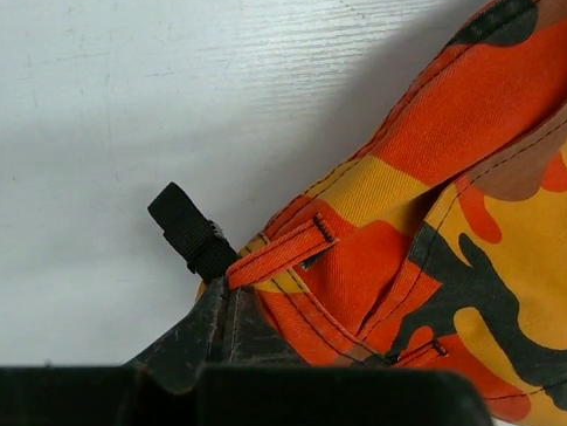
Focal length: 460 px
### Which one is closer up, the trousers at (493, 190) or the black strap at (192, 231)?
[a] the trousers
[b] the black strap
b

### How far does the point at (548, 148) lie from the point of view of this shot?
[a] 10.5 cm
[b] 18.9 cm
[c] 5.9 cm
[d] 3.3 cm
b

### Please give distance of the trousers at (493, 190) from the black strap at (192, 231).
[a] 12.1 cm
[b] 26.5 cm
a

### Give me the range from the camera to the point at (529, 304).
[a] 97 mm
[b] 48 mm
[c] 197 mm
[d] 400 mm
c

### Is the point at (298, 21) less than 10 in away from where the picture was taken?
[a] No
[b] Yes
b

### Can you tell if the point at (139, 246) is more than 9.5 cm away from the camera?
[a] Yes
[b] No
a

